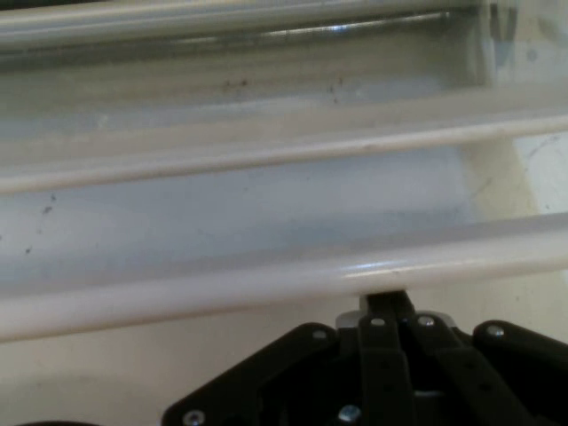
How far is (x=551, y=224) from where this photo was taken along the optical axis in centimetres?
19.0

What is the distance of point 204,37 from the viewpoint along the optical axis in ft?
1.295

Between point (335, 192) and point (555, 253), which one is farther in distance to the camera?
point (335, 192)

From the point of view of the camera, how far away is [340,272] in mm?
180

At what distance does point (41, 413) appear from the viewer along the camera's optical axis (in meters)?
0.268

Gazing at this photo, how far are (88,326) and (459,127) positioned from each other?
0.133 meters

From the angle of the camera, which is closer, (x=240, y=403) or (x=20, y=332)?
(x=240, y=403)

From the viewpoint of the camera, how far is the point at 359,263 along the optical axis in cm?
18.1

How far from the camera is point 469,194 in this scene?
33.2 centimetres

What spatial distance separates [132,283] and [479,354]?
111 mm

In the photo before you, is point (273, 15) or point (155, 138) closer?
point (155, 138)

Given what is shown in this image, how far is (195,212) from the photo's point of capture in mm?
328

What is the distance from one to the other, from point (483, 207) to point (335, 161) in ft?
0.310

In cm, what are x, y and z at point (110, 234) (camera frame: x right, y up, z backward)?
(-10.4, -1.3, -32.1)

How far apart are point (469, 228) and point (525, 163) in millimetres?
179

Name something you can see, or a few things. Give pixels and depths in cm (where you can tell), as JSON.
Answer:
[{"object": "handle", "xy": [284, 284], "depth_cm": 18.0}, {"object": "door glass", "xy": [248, 204]}]

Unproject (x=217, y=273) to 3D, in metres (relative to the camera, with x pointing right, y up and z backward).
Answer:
(-0.022, -0.021, -0.181)

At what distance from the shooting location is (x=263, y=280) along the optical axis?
0.180m
